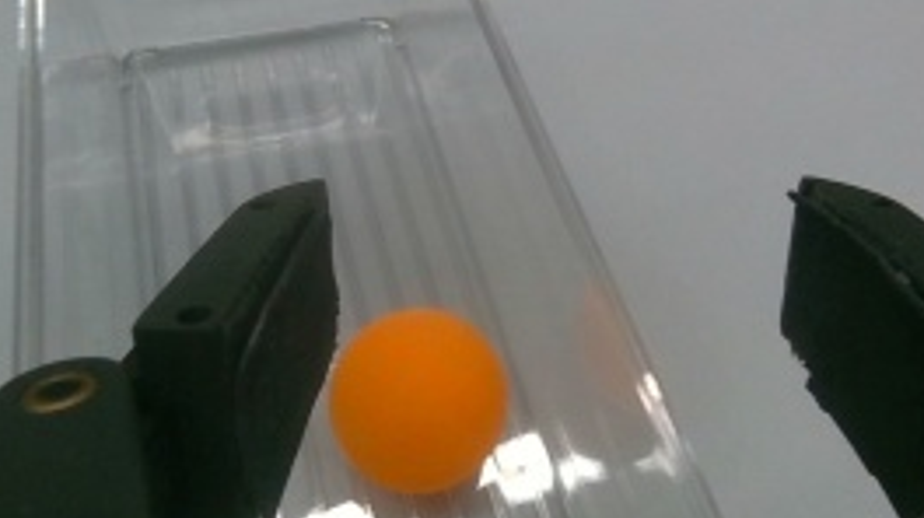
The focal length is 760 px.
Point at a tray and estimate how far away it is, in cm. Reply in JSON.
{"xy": [260, 43], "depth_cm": 25.9}
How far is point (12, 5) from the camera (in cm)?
26.0
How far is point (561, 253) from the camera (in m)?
0.227
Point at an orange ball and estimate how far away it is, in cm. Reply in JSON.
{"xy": [418, 400], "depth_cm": 16.1}
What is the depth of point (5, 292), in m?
0.205
